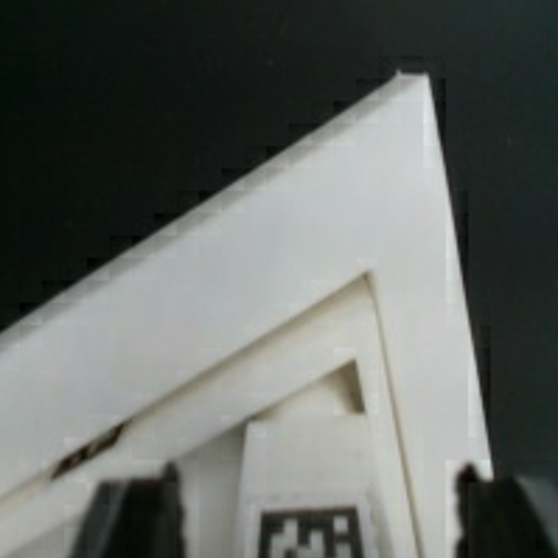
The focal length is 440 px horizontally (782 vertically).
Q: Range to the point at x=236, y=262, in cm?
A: 10.9
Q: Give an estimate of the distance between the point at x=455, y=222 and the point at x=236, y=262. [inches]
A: 2.7
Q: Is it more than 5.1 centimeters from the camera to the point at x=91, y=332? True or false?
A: True.
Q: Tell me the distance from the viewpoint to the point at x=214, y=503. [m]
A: 0.147
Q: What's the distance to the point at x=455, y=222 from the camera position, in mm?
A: 134
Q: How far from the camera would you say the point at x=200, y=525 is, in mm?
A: 148
